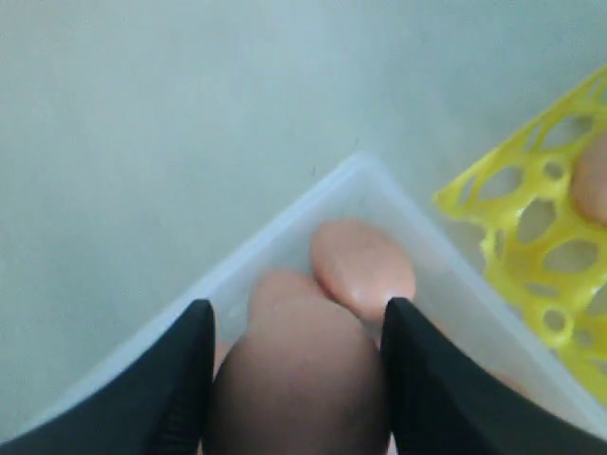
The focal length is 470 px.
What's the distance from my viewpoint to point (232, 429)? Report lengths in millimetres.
about 91 millimetres
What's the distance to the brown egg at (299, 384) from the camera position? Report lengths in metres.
about 0.092 metres
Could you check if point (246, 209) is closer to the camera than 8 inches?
no
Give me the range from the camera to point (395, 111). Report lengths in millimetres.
about 291 millimetres
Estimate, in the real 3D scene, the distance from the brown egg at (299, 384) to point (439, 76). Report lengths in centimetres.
about 25.1 centimetres
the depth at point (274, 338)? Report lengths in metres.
about 0.098 metres
